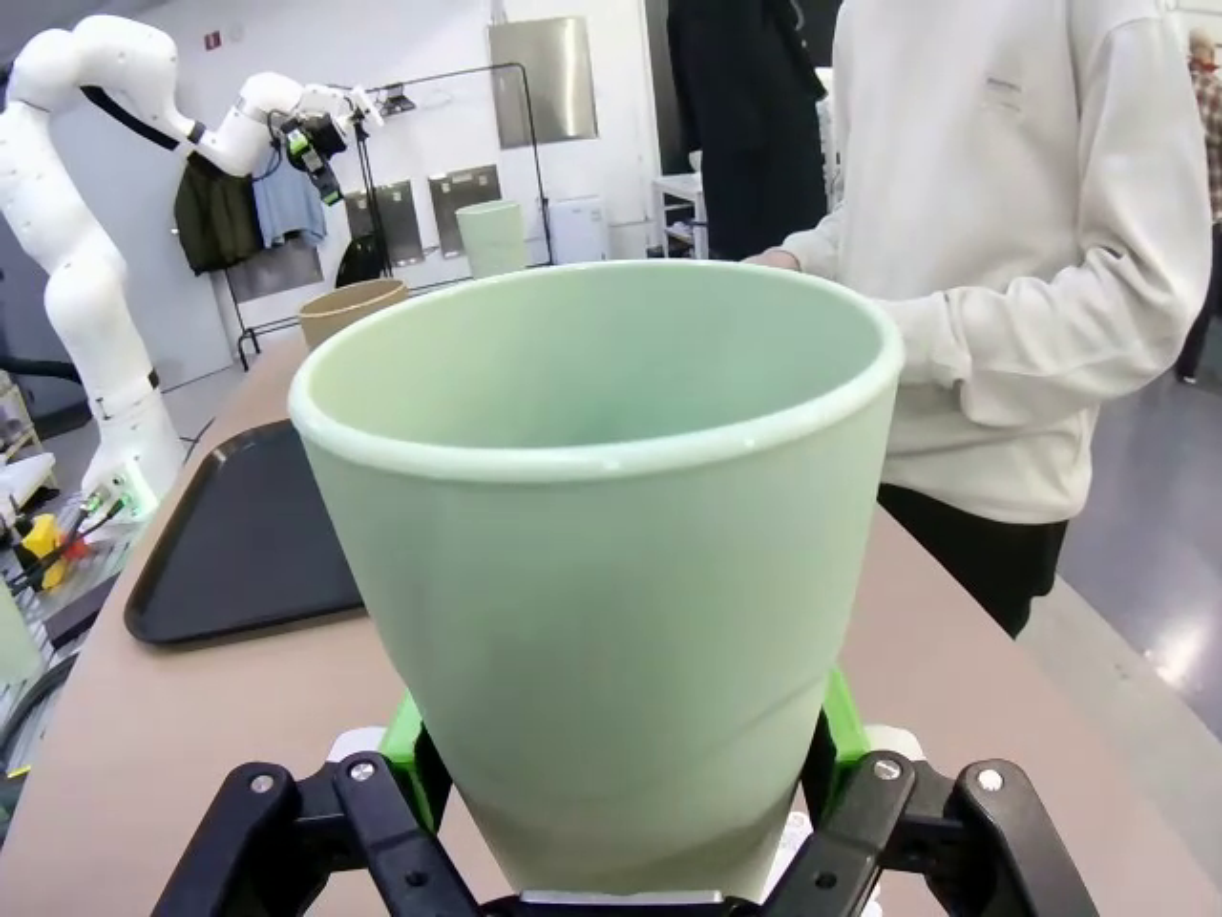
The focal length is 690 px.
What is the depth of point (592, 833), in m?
0.091
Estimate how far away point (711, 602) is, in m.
0.066
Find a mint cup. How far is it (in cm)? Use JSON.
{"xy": [596, 476], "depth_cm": 5.7}
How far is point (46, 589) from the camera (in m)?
0.717
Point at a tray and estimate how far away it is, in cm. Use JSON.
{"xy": [249, 558], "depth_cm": 47.9}
